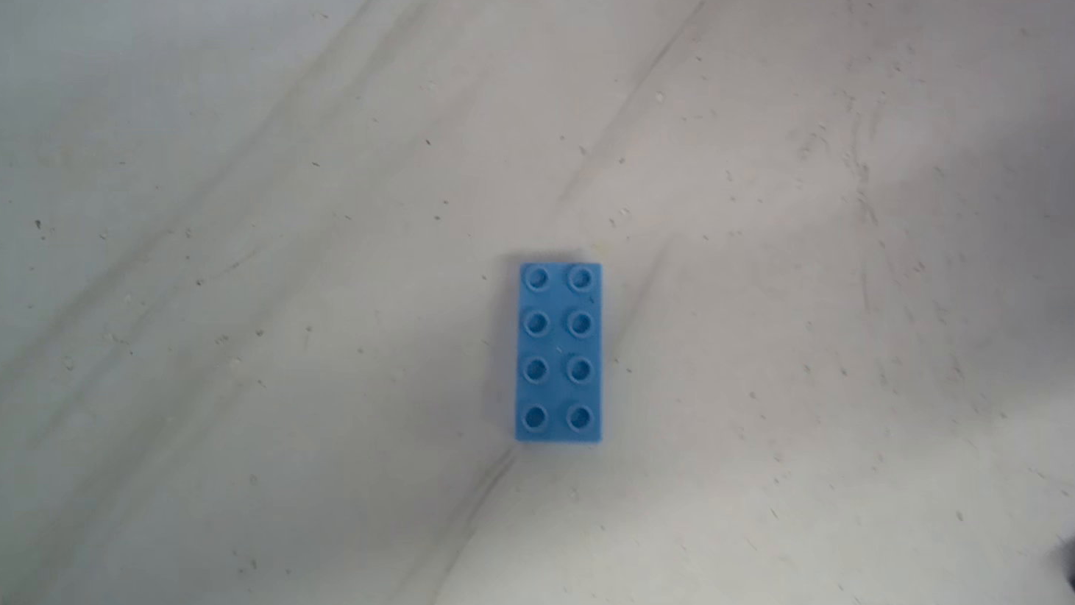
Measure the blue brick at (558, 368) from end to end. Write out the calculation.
True size ~ 6.3 cm
Endpoints: (558, 441), (560, 263)
Size in the image = sqrt((560 - 558)**2 + (441 - 263)**2) = 178 px
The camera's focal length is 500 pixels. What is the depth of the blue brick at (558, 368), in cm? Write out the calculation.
Distance = focal length * true size / size in the image = 500 * 6.3 / 178 = 17.7 cm
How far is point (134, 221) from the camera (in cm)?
21.5
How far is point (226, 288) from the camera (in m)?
0.210
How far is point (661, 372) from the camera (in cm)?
20.1
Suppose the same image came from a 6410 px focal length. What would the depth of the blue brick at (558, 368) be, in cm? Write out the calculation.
Distance = focal length * true size / size in the image = 6410 * 6.3 / 178 = 226.9 cm
